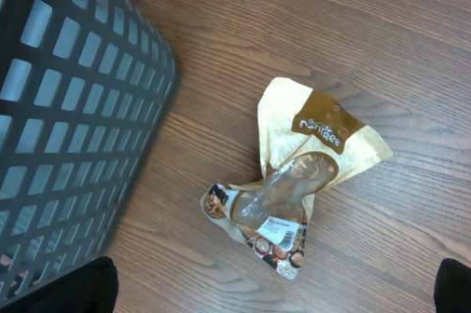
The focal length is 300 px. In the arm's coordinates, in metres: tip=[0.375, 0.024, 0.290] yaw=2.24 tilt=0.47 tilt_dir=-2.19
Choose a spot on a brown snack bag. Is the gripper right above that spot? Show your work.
Brown snack bag: at (320, 147)
Where the gripper would land: (301, 197)
Offset right in the picture ≈ 0.019 m
Offset up in the picture ≈ 0.055 m
Picture right, in the arm's axes = (cos(yaw), sin(yaw)) = (cos(2.24), sin(2.24)) = (-0.620, 0.784)
Picture up, in the arm's axes = (-sin(yaw), cos(yaw)) = (-0.784, -0.620)
Move = offset right * picture right + offset up * picture up = 0.019 * (-0.620, 0.784) + 0.055 * (-0.784, -0.620) = (-0.055, -0.019) m
Target = tip + move = (0.375, 0.024) + (-0.055, -0.019) = (0.320, 0.005) m
Length of the move = sqrt((-0.055)^2 + (-0.019)^2) = 0.058 m
Lined up (within 0.02 m)? 0.058 >= 0.02, so no
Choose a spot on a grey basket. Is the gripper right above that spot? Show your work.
Grey basket: at (77, 75)
Where the gripper would land: (301, 197)
Offset right in the picture ≈ -0.173 m
Offset up in the picture ≈ 0.104 m
Picture right, in the arm's axes = (cos(yaw), sin(yaw)) = (cos(2.24), sin(2.24)) = (-0.620, 0.784)
Picture up, in the arm's axes = (-sin(yaw), cos(yaw)) = (-0.784, -0.620)
Move = offset right * picture right + offset up * picture up = -0.173 * (-0.620, 0.784) + 0.104 * (-0.784, -0.620) = (0.026, -0.200) m
Target = tip + move = (0.375, 0.024) + (0.026, -0.200) = (0.401, -0.176) m
Length of the move = sqrt(0.026^2 + (-0.200)^2) = 0.202 m
Lined up (within 0.02 m)? 0.202 >= 0.02, so no
